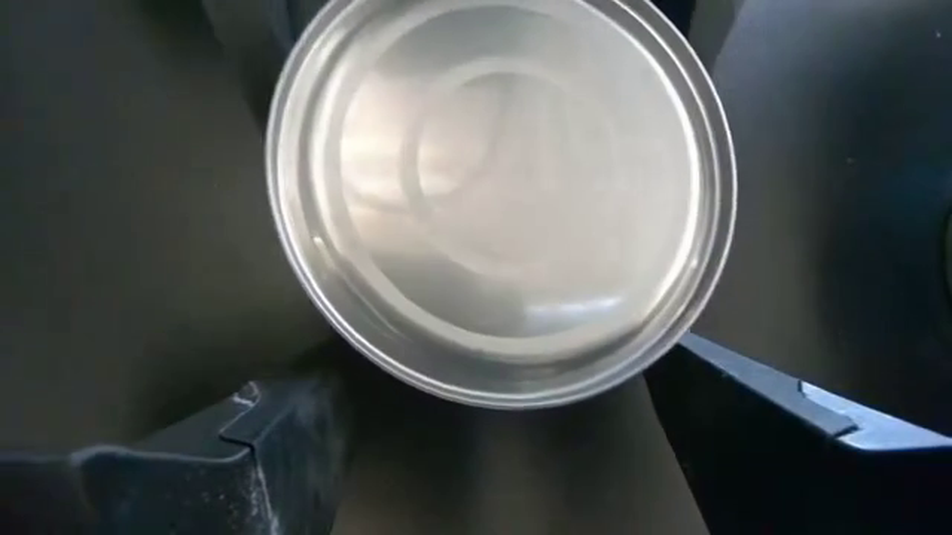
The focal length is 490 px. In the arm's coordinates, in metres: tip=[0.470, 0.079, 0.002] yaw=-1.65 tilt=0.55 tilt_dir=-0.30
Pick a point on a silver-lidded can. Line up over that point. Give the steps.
Silver-lidded can: pixel (503, 183)
Where the gripper would land: (523, 350)
Error right in the picture ≈ -0.008 m
Error up in the picture ≈ 0.030 m
Picture right, in the arm's axes = (cos(yaw), sin(yaw)) = (cos(-1.65), sin(-1.65)) = (-0.079, -0.997)
Picture up, in the arm's axes = (-sin(yaw), cos(yaw)) = (0.997, -0.079)
Move = error right × picture right + error up × picture up = -0.008 × (-0.079, -0.997) + 0.030 × (0.997, -0.079) = (0.031, 0.006) m
Target = tip + move = (0.470, 0.079) + (0.031, 0.006) = (0.501, 0.085) m
Distance to move = √(0.031² + 0.006²) = 0.032 m
Lined up to begin with (within 0.02 m)? 0.032 ≥ 0.02, so no
